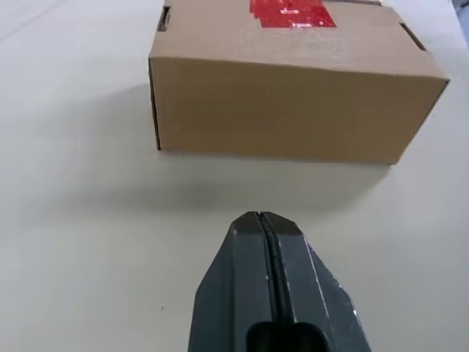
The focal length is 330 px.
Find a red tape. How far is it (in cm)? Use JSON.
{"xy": [273, 12], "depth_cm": 18.9}
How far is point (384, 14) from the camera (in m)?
0.201
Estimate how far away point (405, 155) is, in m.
0.202
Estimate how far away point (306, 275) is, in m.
0.065
